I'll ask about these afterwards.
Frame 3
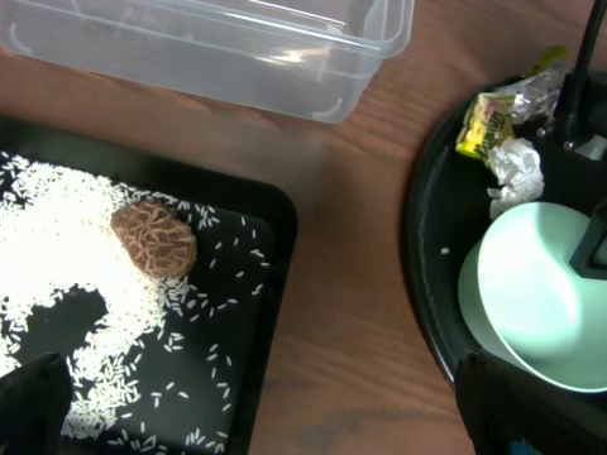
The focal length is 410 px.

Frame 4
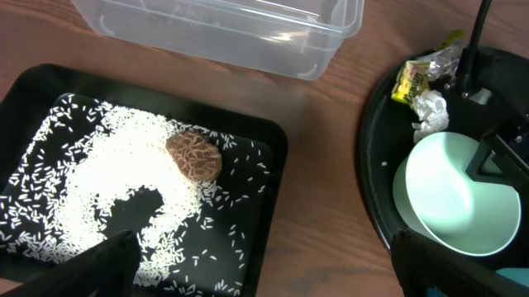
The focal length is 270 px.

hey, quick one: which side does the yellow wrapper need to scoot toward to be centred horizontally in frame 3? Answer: left
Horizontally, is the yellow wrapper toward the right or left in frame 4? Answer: right
